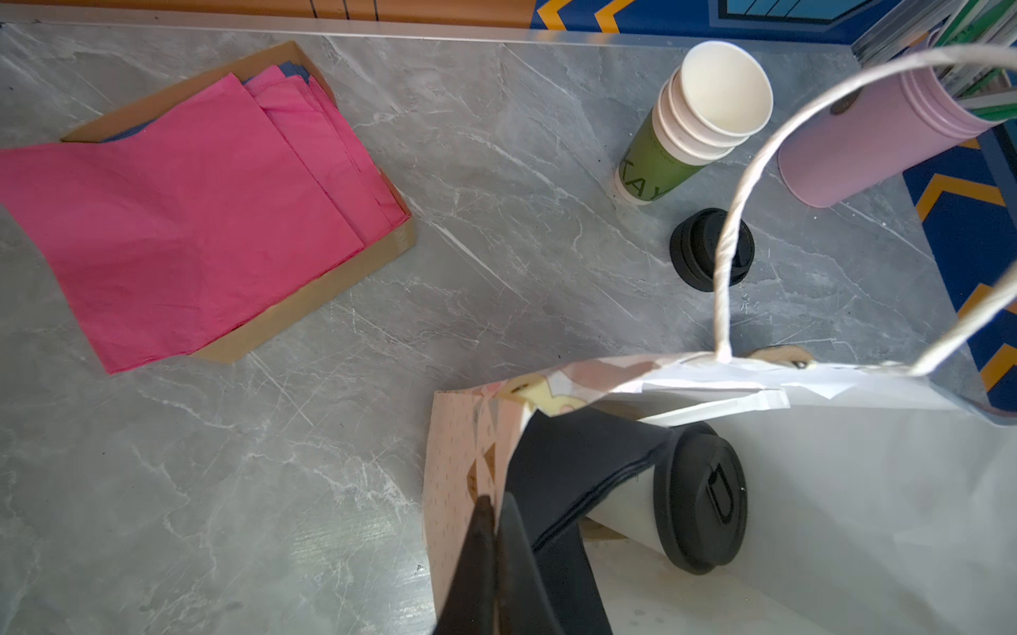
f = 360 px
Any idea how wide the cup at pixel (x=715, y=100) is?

7.8 centimetres

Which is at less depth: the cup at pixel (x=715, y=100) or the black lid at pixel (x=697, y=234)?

The cup

